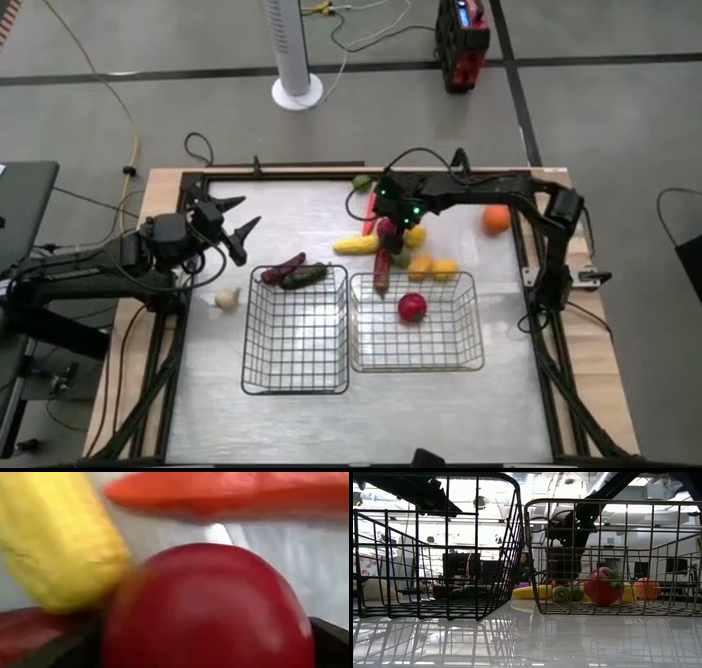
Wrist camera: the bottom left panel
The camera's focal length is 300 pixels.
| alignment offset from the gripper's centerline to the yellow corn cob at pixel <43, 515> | left 5.5 centimeters and up 4.1 centimeters |
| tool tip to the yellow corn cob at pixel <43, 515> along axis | 0.8 centimeters |
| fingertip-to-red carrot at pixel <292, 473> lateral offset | right 3.7 centimeters |
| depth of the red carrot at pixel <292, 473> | 11.6 centimeters |
